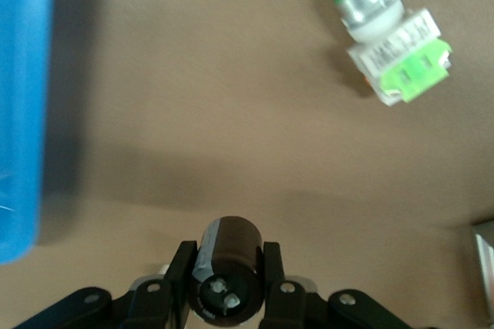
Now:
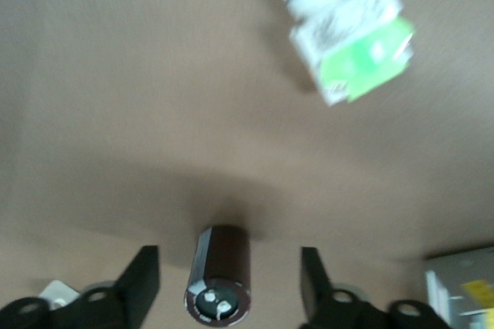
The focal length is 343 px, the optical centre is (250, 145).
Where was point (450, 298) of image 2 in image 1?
out of view
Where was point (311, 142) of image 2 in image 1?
[369, 135]
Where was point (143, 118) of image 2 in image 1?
[234, 129]
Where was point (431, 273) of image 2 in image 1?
[479, 235]
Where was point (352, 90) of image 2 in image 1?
[405, 95]
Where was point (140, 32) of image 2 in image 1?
[230, 64]
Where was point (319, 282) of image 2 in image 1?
on the gripper
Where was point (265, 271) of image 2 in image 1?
[337, 243]
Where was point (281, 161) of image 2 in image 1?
[346, 153]
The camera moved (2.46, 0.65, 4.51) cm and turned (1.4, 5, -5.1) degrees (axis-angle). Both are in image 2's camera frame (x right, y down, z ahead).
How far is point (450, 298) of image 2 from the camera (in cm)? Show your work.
Same point in image 1: out of view, so can't triangulate
Estimated depth ≈ 17.0 cm
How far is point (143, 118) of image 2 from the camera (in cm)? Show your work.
Same point in image 1: (234, 129)
Lens distortion: small
With the camera's turn undone = (234, 129) rotated by (-1.4, -5, 5.1) degrees = (205, 135)
Parallax in x = 205 - 143 = 62 px
Pixels from centre = 205 - 250 = -45 px
Depth = (focal length * move right - pixels from centre * move ahead) / parallax = (343 * 2.46 - (-45) * 4.51) / 62 = (843.78 - (-202.95)) / 62 = 1046.73 / 62 = 16.9 cm
